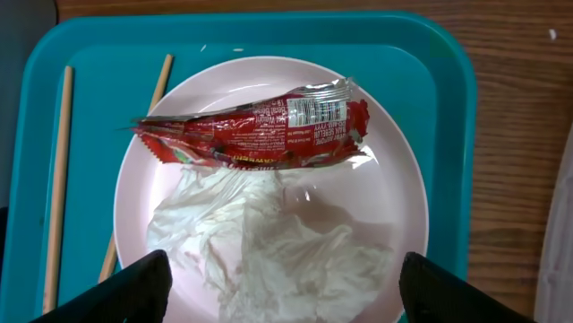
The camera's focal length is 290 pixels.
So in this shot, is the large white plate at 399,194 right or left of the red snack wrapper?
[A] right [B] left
[A] right
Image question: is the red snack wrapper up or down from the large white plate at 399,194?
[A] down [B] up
[B] up
